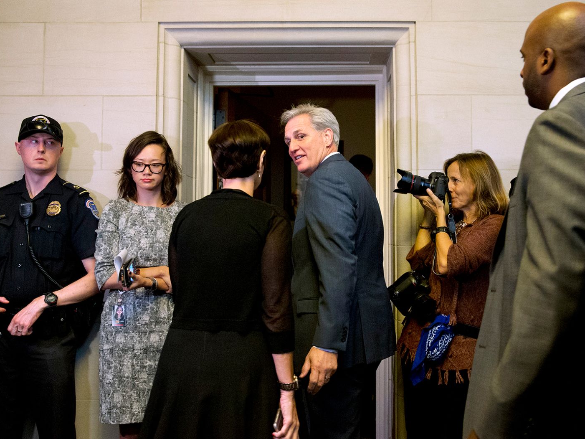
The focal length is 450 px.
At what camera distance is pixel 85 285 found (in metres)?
2.07

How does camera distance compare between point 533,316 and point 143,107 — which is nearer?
point 533,316

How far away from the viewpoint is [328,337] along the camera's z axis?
1432mm

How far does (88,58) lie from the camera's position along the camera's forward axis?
8.02 feet

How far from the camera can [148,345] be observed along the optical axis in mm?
1880

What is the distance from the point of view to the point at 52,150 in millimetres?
2208

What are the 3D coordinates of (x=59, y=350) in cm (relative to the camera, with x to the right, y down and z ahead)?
(-107, 60, 207)

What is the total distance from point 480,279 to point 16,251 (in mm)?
2032

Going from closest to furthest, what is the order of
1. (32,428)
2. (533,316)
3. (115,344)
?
(533,316) < (115,344) < (32,428)

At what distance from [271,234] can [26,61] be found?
2000 mm

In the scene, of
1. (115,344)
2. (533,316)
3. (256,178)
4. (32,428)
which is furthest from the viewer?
(32,428)

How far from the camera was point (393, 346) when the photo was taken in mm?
1642

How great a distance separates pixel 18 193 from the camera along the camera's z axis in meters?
2.17

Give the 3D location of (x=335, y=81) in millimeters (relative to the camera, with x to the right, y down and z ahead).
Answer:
(276, -873, 2828)

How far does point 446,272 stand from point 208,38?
1.75m

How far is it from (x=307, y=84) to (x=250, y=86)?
37cm

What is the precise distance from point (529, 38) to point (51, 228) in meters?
2.03

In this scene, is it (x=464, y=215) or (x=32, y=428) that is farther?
(x=32, y=428)

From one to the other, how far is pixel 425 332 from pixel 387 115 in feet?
4.49

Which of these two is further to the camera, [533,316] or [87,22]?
[87,22]

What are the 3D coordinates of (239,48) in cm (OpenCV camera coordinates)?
(-30, -96, 252)

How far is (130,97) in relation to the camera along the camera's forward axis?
2426mm

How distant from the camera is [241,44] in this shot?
8.12ft
